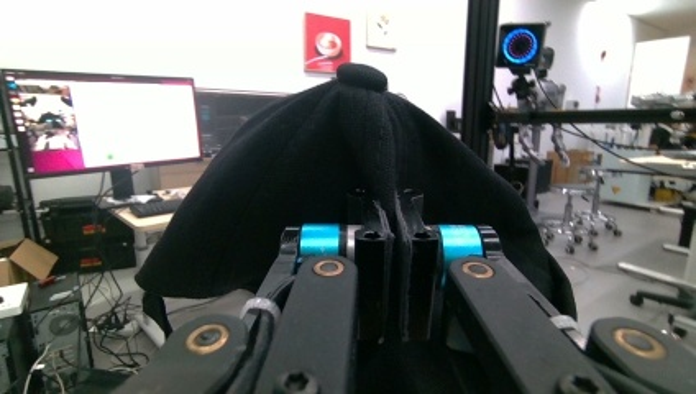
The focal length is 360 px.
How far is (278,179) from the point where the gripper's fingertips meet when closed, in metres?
0.034

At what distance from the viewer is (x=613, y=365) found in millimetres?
50

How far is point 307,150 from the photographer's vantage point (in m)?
0.112

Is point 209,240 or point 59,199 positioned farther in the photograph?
point 59,199

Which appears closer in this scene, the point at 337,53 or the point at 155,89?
the point at 155,89

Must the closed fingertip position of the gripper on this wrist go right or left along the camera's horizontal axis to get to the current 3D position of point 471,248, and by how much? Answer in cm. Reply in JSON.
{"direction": "right", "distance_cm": 2.0}

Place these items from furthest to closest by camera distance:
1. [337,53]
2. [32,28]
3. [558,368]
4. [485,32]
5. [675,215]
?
[675,215] > [337,53] > [32,28] > [485,32] > [558,368]

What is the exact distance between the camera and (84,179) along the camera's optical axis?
2.447 meters

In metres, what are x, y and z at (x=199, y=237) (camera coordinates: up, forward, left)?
(-0.013, 0.115, 0.048)

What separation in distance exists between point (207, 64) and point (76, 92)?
1.447 meters

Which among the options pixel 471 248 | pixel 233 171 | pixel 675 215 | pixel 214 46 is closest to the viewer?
pixel 471 248

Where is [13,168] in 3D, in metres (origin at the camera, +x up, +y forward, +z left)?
(0.173, 2.144, 2.025)

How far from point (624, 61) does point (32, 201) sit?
20.647ft

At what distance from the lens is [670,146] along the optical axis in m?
3.465

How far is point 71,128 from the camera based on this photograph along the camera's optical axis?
127.3 centimetres

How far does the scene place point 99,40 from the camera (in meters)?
2.252

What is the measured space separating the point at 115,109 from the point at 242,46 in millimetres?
1573

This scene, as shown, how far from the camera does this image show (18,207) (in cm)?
216.9

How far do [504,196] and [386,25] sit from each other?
3629 mm

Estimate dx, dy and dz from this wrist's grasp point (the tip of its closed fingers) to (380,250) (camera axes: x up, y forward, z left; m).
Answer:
(-0.005, -0.031, 0.002)

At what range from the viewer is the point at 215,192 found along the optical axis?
0.113m

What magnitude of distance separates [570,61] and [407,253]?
4989mm

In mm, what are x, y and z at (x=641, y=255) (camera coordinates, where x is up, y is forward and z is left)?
(-446, 2698, -2234)

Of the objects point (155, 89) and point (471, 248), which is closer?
point (471, 248)

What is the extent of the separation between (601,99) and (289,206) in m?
5.552

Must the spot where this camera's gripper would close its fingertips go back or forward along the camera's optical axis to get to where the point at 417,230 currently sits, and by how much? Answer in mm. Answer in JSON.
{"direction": "back", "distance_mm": 25}

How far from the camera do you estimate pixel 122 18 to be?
2.296 meters
